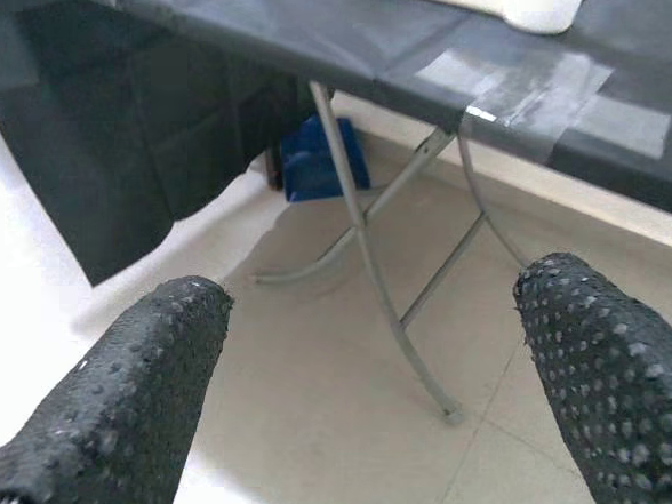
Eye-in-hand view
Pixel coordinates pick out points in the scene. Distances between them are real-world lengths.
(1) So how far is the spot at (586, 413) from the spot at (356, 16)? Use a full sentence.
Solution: The distance of the spot at (586, 413) from the spot at (356, 16) is about 0.383 metres.
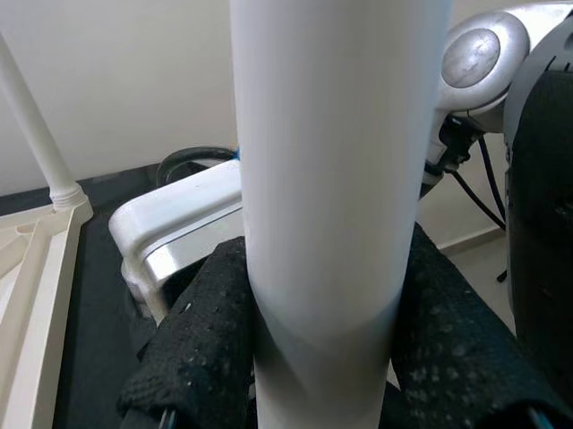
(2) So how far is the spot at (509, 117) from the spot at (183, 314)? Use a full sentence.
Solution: The distance of the spot at (509, 117) from the spot at (183, 314) is about 0.237 metres.
